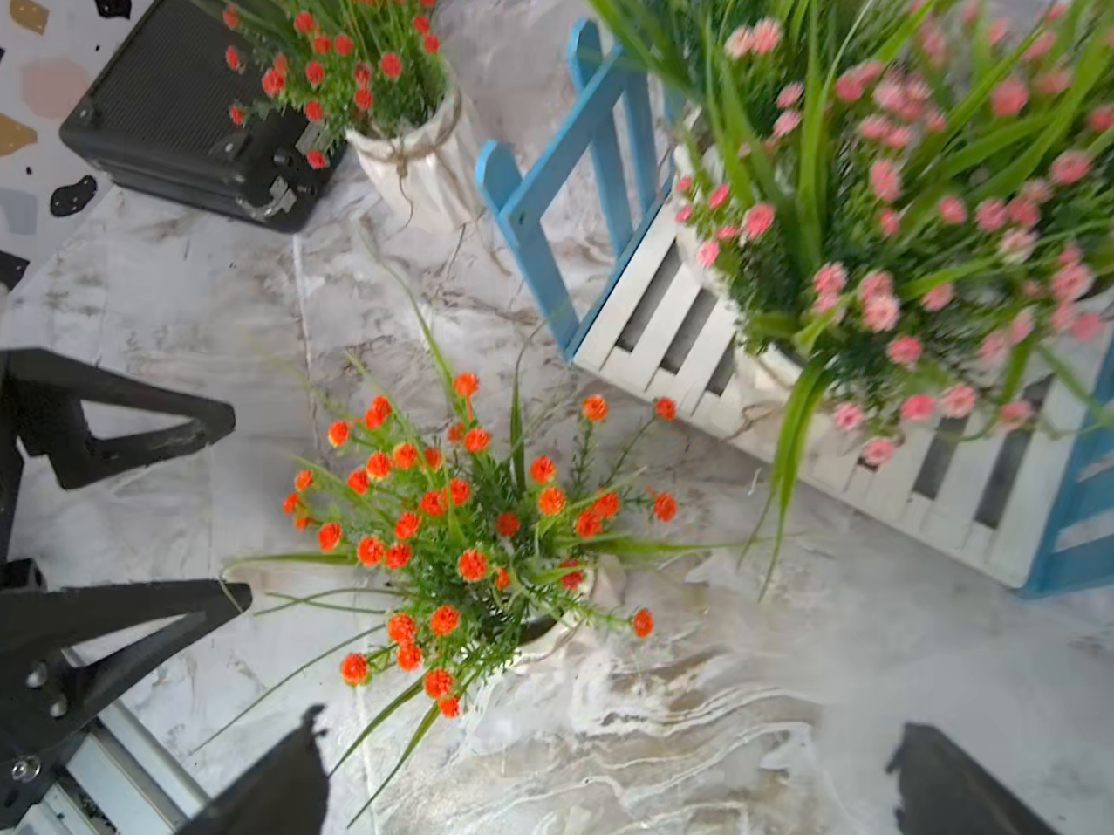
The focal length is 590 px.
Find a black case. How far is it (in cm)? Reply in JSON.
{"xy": [152, 128], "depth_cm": 45.0}
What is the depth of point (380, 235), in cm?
46.2
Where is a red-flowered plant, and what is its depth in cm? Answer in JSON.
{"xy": [326, 8], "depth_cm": 31.7}
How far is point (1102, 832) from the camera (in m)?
0.270
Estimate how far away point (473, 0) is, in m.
0.537
